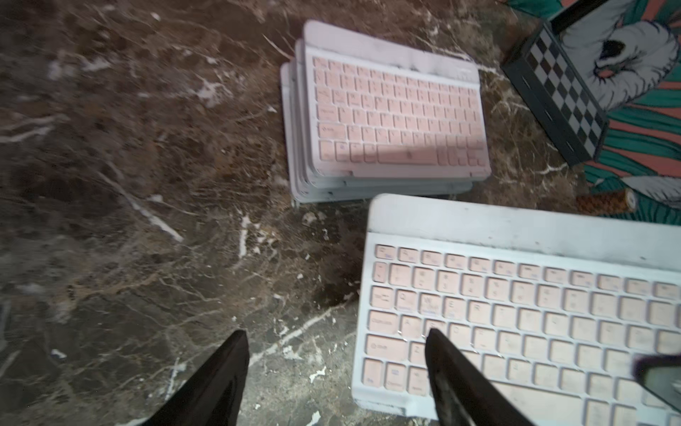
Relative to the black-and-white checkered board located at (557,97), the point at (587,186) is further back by 0.07 metres.
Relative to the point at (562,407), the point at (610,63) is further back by 0.34 metres.
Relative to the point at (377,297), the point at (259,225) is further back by 0.08 metres.
